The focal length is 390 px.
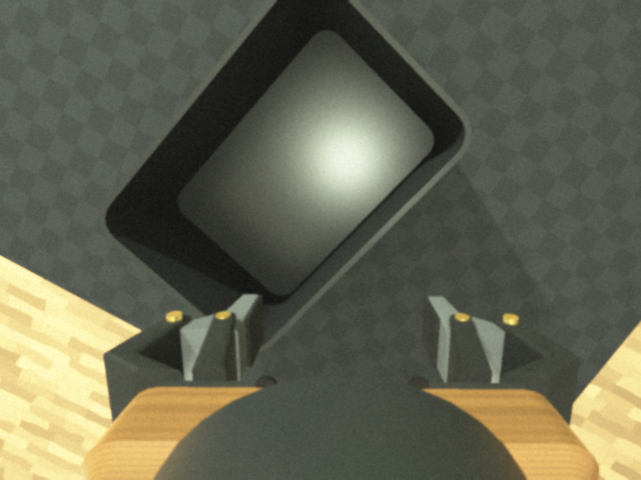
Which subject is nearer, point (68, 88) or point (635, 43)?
point (635, 43)

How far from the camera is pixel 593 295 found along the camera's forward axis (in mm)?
265

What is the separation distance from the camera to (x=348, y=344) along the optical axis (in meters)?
0.29

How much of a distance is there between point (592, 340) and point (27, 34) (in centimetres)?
44.0

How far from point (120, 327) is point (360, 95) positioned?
9.65 inches

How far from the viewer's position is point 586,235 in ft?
0.84

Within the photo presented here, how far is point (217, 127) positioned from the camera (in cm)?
23.7

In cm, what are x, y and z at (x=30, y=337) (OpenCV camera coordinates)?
(-22.2, 7.5, 31.7)

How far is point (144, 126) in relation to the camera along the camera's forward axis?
0.27 meters

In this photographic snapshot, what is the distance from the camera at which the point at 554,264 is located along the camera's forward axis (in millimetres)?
263

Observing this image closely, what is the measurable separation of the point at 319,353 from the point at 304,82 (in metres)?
0.19

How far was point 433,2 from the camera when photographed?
9.35 inches

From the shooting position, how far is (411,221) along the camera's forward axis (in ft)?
0.88

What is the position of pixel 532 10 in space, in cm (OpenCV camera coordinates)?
(13.1, -14.1, 23.2)

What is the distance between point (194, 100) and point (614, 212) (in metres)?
0.27

